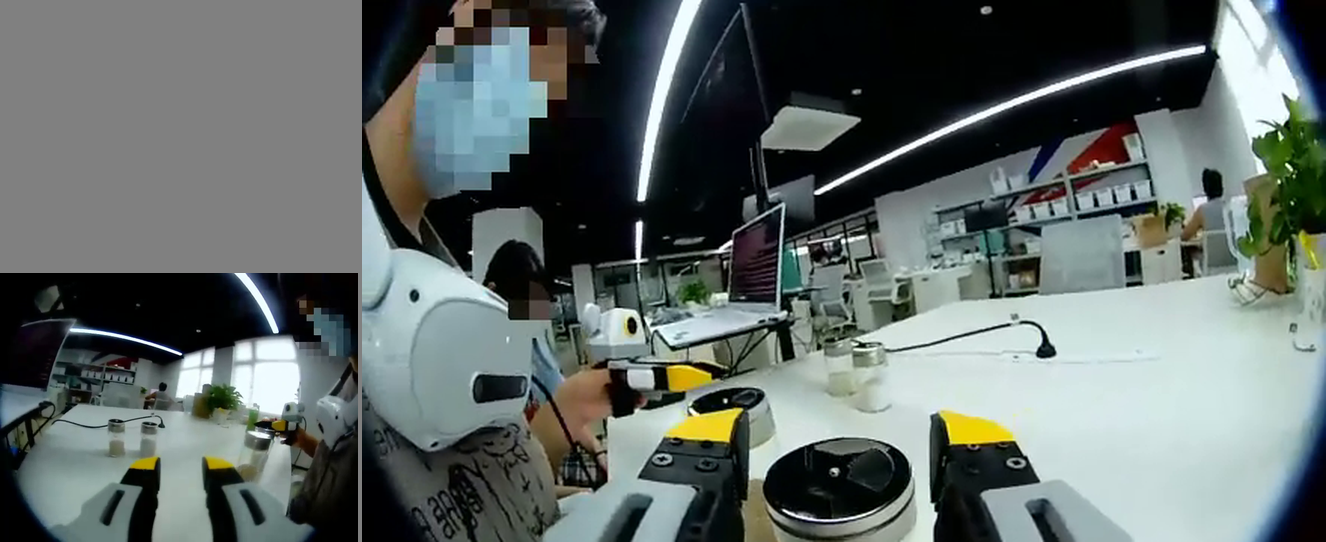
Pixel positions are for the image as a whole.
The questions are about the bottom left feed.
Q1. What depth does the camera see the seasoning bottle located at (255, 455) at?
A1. 16.9 cm

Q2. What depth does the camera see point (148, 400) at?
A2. 300.1 cm

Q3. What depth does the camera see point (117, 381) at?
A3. 428.6 cm

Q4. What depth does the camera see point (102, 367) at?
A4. 384.8 cm

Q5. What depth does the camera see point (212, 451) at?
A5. 39.3 cm

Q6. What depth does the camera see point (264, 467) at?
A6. 26.6 cm

